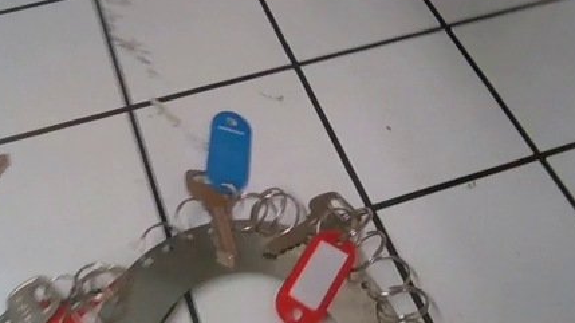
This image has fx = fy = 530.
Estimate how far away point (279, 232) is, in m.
0.260
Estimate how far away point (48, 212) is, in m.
0.265
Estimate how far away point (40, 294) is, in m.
0.244
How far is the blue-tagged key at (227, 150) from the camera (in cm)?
28.4
